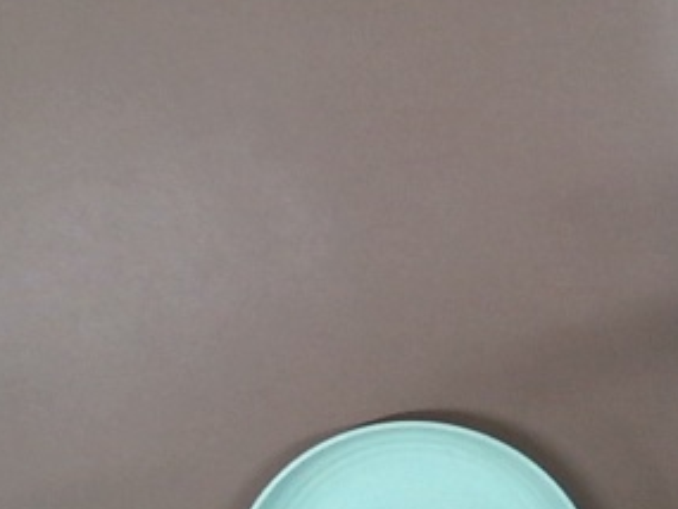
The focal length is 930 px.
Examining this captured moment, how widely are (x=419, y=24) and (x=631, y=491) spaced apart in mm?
276

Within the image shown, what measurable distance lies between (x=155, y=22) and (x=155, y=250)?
0.12 m

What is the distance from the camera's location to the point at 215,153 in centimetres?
50.6

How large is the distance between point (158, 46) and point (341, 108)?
0.10 meters

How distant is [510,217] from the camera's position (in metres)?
0.49

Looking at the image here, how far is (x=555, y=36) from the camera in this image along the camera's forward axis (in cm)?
48.4

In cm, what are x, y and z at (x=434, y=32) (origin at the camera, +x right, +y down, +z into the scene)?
(5.1, -11.8, 49.1)

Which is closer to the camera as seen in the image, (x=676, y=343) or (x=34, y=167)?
(x=676, y=343)

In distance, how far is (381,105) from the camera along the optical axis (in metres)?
0.49

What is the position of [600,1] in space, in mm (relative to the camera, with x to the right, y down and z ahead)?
(139, -134, 480)

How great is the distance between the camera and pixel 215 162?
1.660ft

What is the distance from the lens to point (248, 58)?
0.50 m

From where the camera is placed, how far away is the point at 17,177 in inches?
20.41

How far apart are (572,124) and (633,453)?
180 millimetres

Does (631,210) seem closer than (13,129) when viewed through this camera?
Yes

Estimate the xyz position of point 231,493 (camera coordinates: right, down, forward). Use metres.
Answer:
(-0.058, 0.132, 0.511)

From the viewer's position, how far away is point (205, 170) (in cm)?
50.7

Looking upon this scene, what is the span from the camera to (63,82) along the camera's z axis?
51.4 cm

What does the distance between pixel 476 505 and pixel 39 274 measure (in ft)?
0.89

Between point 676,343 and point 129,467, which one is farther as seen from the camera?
point 129,467

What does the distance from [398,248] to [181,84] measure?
0.15 m
